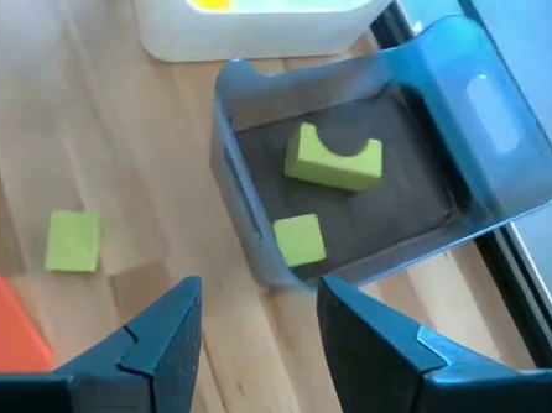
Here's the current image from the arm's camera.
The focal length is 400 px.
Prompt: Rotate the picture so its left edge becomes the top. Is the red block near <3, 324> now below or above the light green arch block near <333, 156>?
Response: Above

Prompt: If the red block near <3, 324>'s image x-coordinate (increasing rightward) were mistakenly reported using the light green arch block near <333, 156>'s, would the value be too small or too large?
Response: Too large

